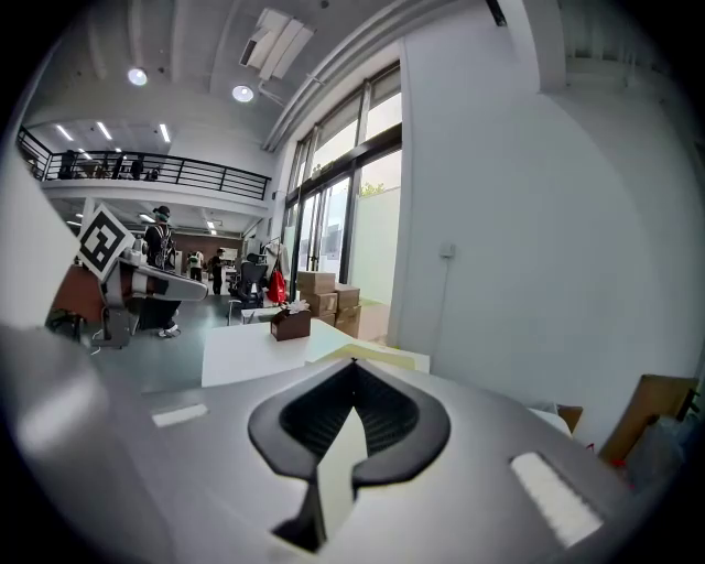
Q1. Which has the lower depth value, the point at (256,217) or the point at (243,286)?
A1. the point at (243,286)

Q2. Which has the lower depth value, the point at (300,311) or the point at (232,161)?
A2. the point at (300,311)

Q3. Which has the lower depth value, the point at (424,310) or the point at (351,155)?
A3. the point at (424,310)

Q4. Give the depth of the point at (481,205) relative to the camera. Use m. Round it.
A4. 0.8 m

